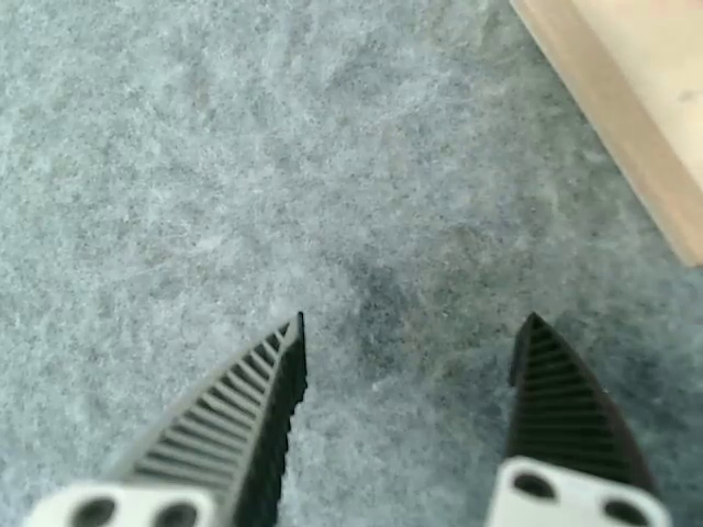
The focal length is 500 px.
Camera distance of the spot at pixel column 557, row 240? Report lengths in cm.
12.4
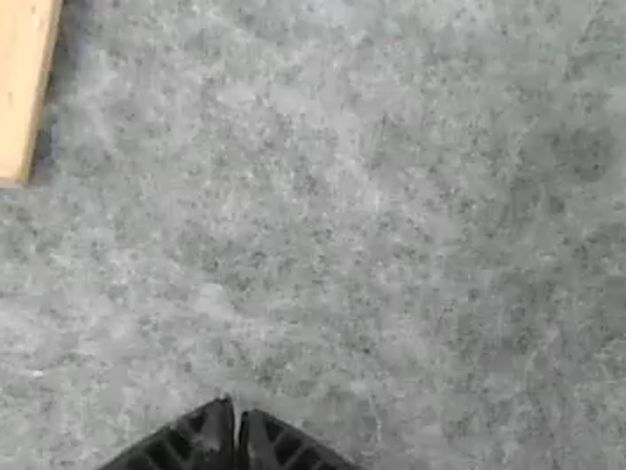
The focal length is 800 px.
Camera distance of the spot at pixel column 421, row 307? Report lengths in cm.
14.2
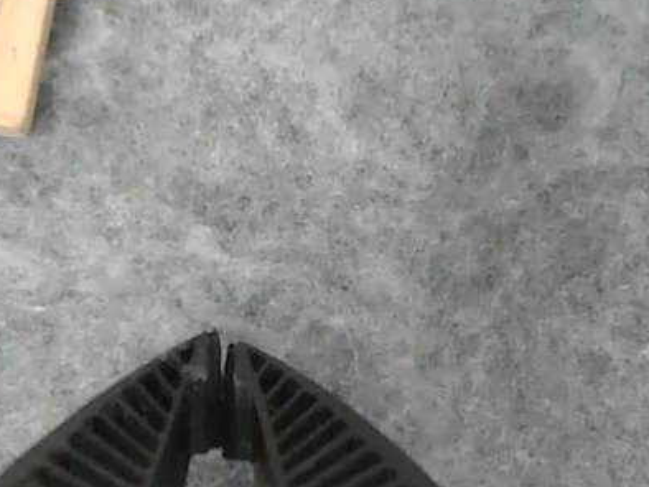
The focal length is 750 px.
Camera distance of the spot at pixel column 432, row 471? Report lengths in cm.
14.3
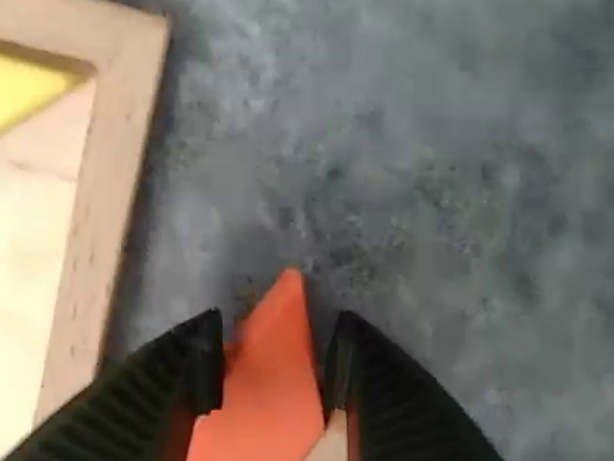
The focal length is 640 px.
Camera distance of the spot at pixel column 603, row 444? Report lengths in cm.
14.6
